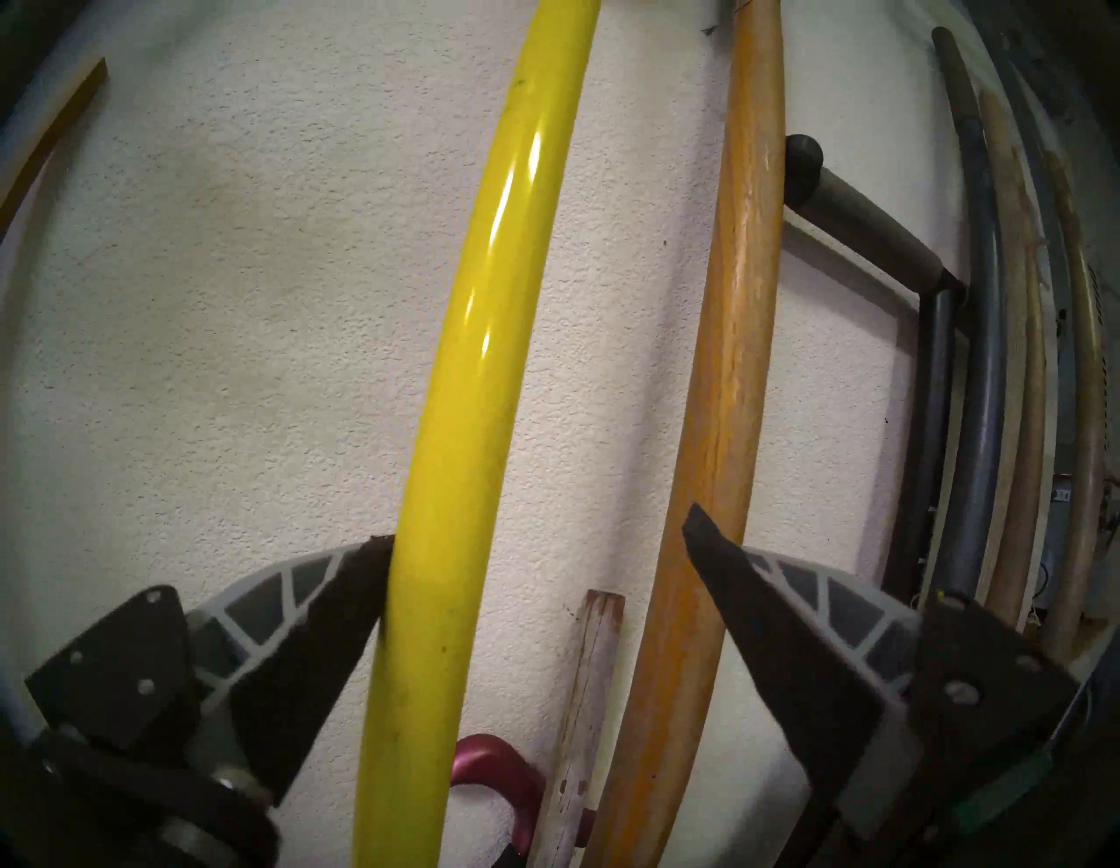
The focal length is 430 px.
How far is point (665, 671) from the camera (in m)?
0.165
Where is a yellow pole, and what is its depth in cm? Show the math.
Position in the image: (486, 301)
Edges: (420, 423), (511, 440)
Span in the image = √((511 - 420)² + (440 - 423)²) = 93 px
True span ≈ 2.1 cm
Depth = focal length · true span / span in the image = 430 · 2.1 / 93 = 9.7 cm
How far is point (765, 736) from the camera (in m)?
0.273
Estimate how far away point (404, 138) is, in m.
0.215
